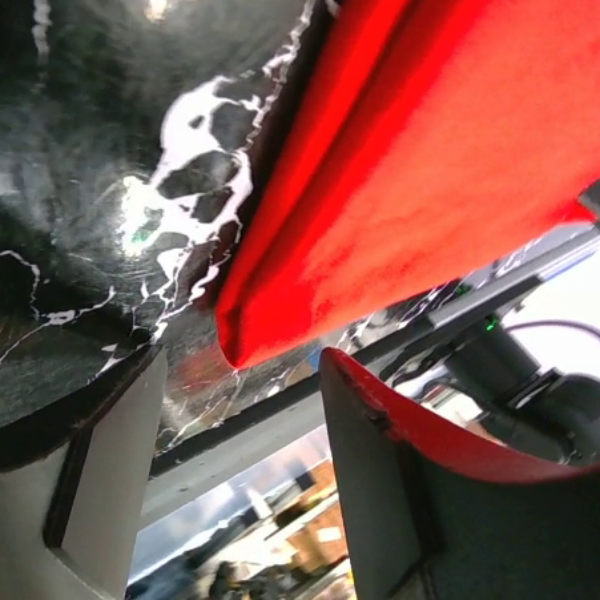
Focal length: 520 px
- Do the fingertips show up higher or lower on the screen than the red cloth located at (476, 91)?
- lower
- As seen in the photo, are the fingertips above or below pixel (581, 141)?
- below
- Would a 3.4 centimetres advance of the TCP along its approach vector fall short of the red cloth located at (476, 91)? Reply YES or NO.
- NO
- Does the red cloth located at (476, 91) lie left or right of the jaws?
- right
